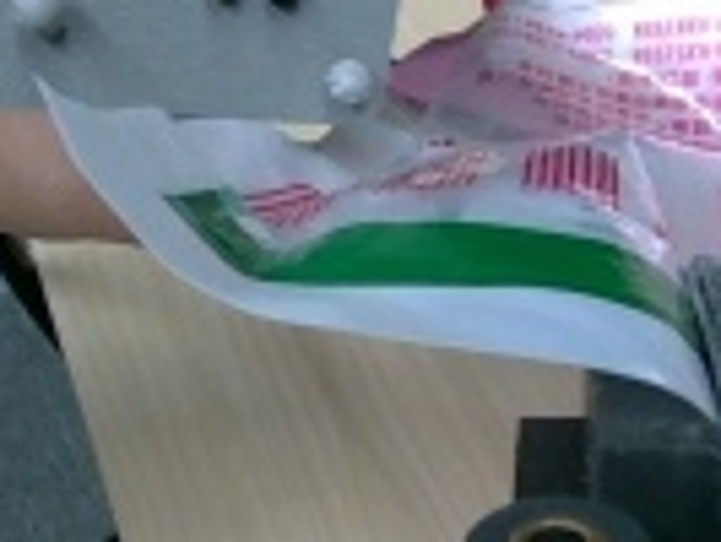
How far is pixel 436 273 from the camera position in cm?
11.6

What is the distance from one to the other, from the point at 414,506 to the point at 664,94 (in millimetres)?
158

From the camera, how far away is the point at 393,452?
32.3cm

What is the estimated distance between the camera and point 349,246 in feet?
0.44

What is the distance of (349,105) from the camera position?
0.15 m

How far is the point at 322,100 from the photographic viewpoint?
147 mm

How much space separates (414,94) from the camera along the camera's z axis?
0.705 feet

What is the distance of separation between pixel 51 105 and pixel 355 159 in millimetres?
37

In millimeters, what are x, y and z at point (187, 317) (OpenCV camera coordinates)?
(-51, 14, 381)

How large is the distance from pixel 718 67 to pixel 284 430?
0.633 feet

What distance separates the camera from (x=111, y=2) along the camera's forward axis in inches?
5.54

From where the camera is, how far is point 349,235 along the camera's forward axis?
0.446 ft

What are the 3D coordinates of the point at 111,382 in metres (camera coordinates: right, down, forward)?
(-0.073, 0.034, 0.376)

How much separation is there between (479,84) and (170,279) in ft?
0.68

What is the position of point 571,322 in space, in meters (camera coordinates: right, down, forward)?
(0.017, 0.004, 0.095)

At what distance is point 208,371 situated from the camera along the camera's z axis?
364 mm
